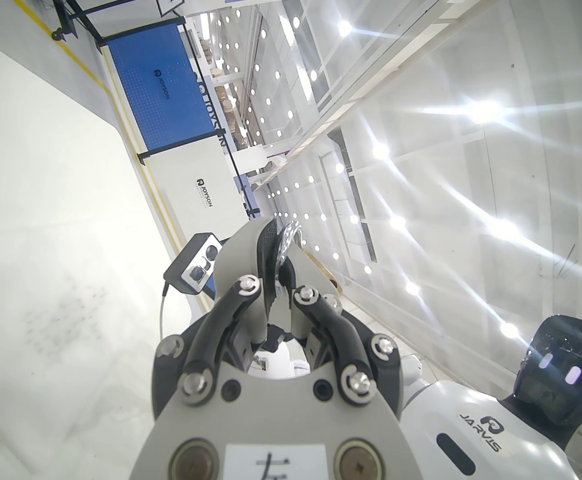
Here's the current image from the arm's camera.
(1) How far off is the spot at pixel (305, 99) from whoever took this picture? Round it. Answer in a sentence.
Solution: The spot at pixel (305, 99) sits about 21 feet away.
(2) How far back from the lens is the spot at pixel (114, 53)? Round it. Answer in a sentence.
Solution: I'd say 8 feet.
(3) For this image, is the camera closer to the spot at pixel (447, 266) or not, when compared with the spot at pixel (284, 113)? (Y/N)
Solution: Y
(4) What distance is the spot at pixel (260, 73) from the camera at? Round it. Answer in a sentence.
Solution: The camera is 24 feet from the spot at pixel (260, 73).
(5) Quick sanity check: the spot at pixel (253, 46) more than 10 feet out from the camera? (Y/N)
Solution: Y
